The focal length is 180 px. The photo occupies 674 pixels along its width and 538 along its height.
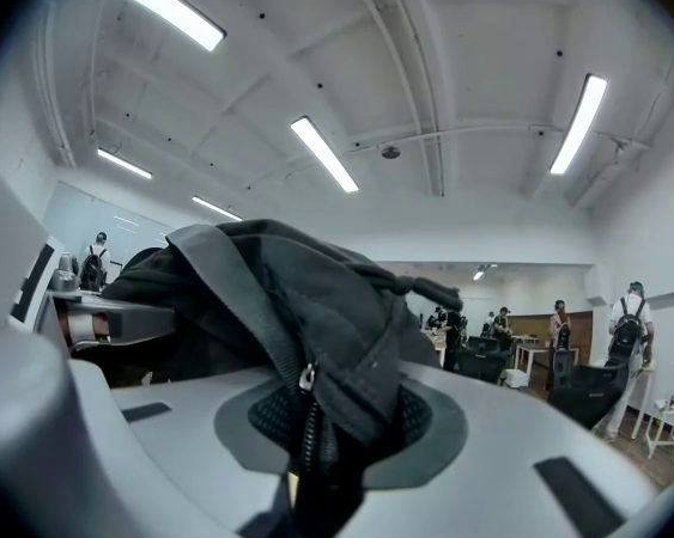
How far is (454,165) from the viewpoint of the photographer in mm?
2258

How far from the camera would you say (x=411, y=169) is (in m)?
2.746

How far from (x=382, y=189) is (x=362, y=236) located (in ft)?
3.522

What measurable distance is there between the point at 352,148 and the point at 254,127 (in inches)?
65.01

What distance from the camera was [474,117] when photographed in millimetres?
1474

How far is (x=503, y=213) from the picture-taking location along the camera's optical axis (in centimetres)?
234.0

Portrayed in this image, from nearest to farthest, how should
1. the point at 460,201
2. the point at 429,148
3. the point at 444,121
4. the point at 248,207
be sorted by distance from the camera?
the point at 444,121 → the point at 429,148 → the point at 460,201 → the point at 248,207

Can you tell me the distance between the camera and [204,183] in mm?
3673

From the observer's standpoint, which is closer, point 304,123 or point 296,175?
point 304,123

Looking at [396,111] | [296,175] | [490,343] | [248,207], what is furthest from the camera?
[248,207]

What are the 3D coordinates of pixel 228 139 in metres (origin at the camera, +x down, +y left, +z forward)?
(-2.331, 1.999, 2.577)

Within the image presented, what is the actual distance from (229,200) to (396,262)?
4665mm

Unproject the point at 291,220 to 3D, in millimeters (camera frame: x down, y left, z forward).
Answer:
(-1329, 1257, 4804)

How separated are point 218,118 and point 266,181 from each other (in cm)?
173.2

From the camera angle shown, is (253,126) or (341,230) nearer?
(253,126)

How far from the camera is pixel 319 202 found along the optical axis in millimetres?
4407

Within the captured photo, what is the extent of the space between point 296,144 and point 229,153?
1.487 meters

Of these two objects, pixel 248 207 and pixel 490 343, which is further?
pixel 248 207

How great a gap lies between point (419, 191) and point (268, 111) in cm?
297.9

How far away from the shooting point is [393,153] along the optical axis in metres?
1.642

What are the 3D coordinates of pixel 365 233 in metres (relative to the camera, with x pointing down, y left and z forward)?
(-0.721, -0.583, 3.594)

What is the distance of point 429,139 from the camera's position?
6.531ft

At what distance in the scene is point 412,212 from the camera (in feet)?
10.481
